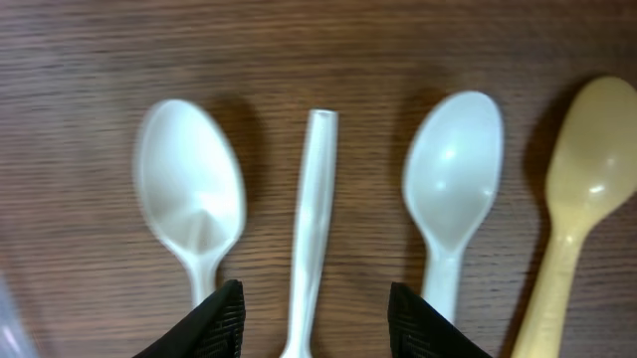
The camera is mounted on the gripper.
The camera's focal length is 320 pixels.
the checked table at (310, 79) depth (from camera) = not found
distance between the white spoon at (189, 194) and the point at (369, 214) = 0.068 meters
